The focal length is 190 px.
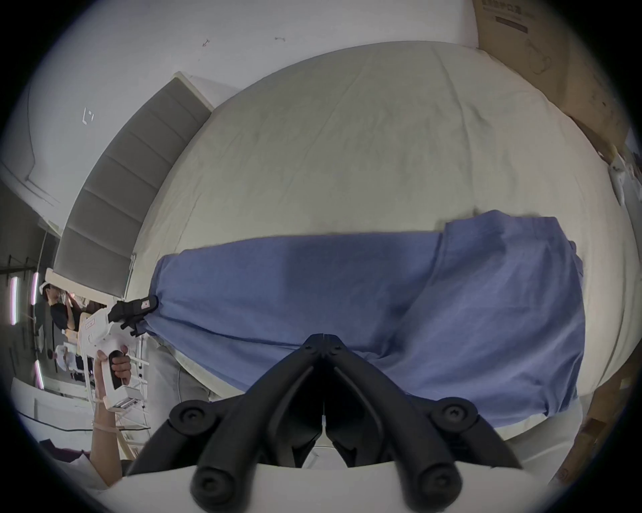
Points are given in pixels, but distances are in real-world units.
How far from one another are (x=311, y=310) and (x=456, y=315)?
12.4 cm

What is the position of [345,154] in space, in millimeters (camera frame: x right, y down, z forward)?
(33, -136, 228)

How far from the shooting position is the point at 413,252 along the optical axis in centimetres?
15.5

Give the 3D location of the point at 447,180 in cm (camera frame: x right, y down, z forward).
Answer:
(13.7, -8.3, 16.6)

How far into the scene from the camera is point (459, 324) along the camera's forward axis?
0.115 metres

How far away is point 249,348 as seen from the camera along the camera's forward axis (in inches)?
7.17

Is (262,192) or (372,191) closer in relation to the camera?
(372,191)

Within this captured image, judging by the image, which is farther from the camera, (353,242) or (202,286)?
(202,286)

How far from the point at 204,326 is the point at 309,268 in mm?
173

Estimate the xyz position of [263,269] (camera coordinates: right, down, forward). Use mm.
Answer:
(-66, 14, 211)

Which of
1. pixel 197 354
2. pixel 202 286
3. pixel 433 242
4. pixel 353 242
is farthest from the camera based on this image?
pixel 202 286

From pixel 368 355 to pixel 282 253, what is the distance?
0.136 m

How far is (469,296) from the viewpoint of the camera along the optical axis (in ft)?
0.376

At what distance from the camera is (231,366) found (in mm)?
178

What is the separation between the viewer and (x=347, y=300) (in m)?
0.162

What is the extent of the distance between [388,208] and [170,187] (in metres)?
0.702

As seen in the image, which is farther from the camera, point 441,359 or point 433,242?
point 433,242

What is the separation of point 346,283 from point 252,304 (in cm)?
10.8

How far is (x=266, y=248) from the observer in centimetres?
21.9

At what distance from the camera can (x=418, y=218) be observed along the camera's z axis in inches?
6.58

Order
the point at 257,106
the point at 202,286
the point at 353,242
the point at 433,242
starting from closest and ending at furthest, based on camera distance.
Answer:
the point at 433,242 < the point at 353,242 < the point at 202,286 < the point at 257,106

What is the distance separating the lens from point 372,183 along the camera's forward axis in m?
0.198

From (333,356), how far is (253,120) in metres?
0.551
